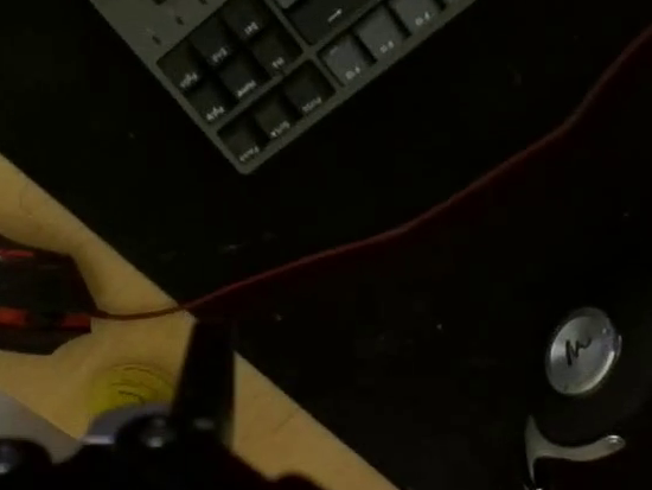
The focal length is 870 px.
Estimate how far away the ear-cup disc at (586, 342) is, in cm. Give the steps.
Real size ≈ 4.5 cm
Edge pixels: (559, 394), (603, 312)
Size in the image = √((603 - 559)² + (394 - 312)²) = 93 px
Depth = focal length · real size / size in the image = 870 · 4.5 / 93 = 42.1 cm
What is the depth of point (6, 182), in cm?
46.2
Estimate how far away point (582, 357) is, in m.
0.424
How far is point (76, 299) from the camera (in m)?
0.484
